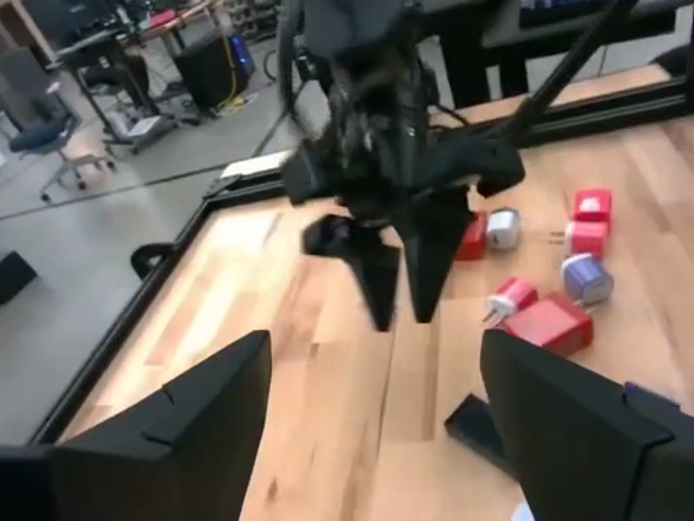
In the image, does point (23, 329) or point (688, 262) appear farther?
point (23, 329)

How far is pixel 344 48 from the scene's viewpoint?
278 mm

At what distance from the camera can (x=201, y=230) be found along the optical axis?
30.53 inches

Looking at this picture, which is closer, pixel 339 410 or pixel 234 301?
pixel 339 410

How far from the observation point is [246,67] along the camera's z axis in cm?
509.5

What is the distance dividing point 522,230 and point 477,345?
0.17m

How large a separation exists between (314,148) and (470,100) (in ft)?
2.34

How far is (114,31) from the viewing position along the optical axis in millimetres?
4144

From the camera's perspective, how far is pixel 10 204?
4.64 metres

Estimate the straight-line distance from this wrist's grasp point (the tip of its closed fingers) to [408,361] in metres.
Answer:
0.33

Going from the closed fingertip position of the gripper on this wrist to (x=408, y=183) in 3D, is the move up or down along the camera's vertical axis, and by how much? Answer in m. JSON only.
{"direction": "up", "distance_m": 0.070}

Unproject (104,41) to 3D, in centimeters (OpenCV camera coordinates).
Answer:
(-214.7, -194.1, 409.3)

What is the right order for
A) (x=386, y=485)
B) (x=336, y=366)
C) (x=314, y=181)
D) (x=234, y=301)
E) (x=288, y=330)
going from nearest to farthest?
(x=314, y=181)
(x=386, y=485)
(x=336, y=366)
(x=288, y=330)
(x=234, y=301)

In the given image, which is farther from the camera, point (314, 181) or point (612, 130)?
point (612, 130)

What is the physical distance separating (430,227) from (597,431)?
24.5 cm

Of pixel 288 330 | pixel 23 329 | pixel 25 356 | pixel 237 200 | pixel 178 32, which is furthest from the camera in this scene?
pixel 178 32

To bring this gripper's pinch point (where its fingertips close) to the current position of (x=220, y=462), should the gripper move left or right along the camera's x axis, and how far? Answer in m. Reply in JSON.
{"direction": "left", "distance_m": 0.028}

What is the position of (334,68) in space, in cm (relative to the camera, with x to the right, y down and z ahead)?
(-0.8, -12.2, 29.9)

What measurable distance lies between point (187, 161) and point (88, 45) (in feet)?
4.61

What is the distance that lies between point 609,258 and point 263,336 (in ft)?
1.45

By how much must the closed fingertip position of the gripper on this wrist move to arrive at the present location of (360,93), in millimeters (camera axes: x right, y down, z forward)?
(1, -129, 197)

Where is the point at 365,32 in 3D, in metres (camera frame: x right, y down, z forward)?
(0.011, -0.134, 0.277)

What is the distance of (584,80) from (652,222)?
36.4 cm

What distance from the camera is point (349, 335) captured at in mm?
480

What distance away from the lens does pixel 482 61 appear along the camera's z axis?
0.87 meters

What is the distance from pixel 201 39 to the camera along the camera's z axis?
4.57 metres

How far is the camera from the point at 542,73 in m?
0.85
